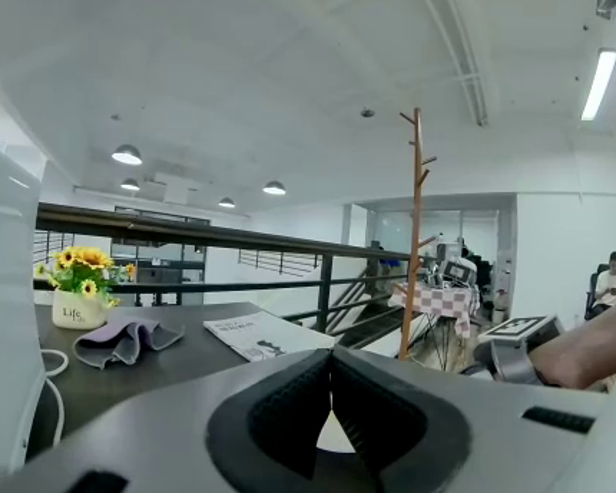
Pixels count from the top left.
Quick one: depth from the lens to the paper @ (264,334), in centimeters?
47.0 cm

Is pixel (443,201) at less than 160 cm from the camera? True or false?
false

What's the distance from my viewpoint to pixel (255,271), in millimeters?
6556 mm

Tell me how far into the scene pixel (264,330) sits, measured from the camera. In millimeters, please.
497 mm

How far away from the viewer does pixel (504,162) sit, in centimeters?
259.6 cm

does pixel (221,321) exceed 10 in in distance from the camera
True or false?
true

